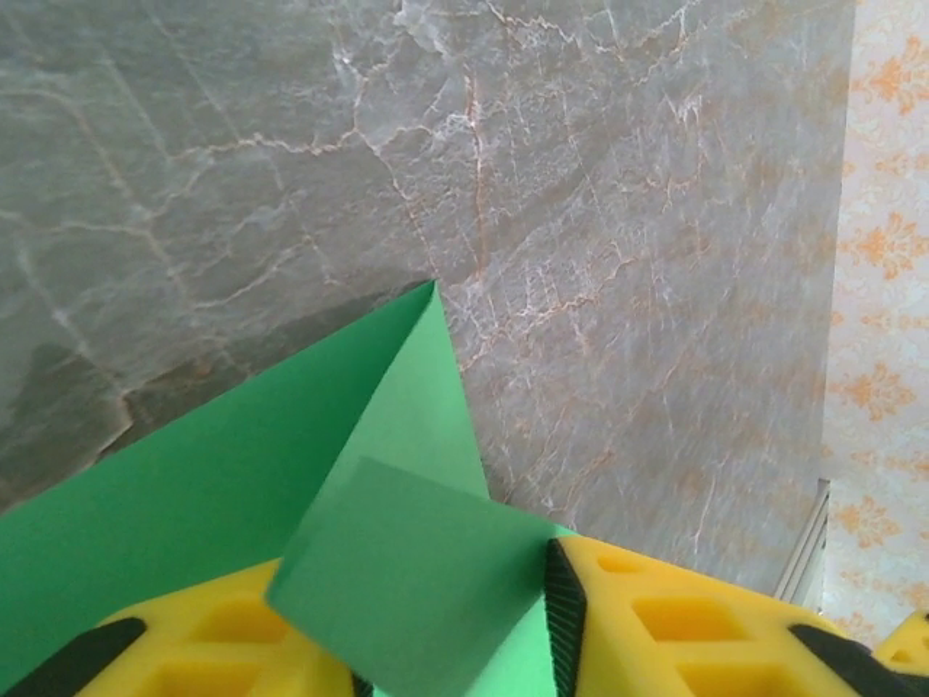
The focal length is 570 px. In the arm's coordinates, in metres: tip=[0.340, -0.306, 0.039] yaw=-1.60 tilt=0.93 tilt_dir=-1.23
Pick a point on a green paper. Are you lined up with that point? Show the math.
Green paper: pixel (414, 574)
Where the gripper would land if lowered straight down: (464, 561)
Gap right in the image ≈ -0.024 m
Gap up in the image ≈ 0.013 m, after correcting for the viewing angle (in raw pixels, the point is below the landing spot)
Image right, in the arm's axes = (cos(yaw), sin(yaw)) = (cos(-1.60), sin(-1.60)) = (-0.029, -1.000)
Image up, in the arm's axes = (-sin(yaw), cos(yaw)) = (1.000, -0.029)
Move = gap right · image right + gap up · image up = -0.024 · (-0.029, -1.000) + 0.013 · (1.000, -0.029) = (0.014, 0.024) m
Target = tip + move = (0.340, -0.306) + (0.014, 0.024) = (0.354, -0.282) m
Length of the move = √(0.014² + 0.024²) = 0.028 m
Lined up (within 0.02 m)? 0.028 ≥ 0.02, so no
